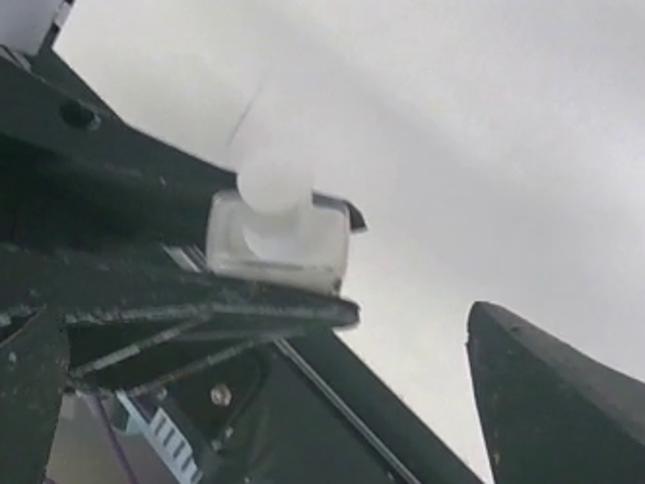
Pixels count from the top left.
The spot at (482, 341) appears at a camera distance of 5.4 in.
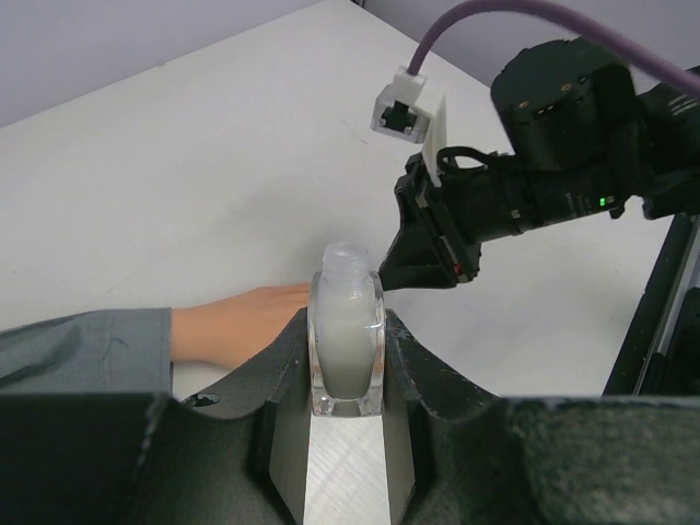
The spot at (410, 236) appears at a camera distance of 13.6 in.
